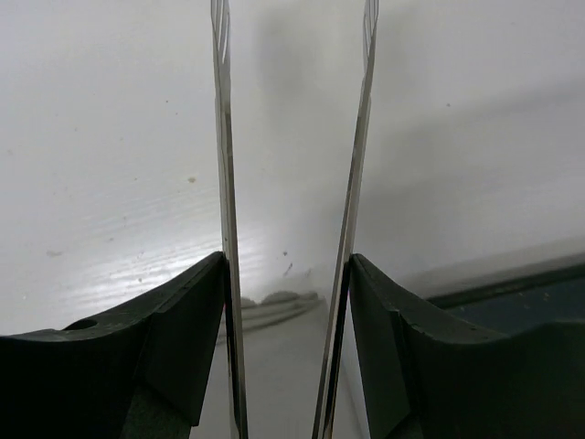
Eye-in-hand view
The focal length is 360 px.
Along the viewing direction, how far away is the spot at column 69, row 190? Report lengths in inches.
10.1 in

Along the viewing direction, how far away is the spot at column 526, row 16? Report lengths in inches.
10.0 in

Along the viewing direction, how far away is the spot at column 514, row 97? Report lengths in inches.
10.0 in

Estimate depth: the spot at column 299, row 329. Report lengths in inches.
9.3 in

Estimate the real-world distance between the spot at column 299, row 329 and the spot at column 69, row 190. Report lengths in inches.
7.5 in

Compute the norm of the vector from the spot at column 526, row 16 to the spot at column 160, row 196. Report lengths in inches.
11.5 in

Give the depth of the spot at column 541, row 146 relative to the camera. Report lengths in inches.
9.9 in

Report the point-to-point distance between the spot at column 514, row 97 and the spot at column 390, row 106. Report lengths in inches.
3.5 in

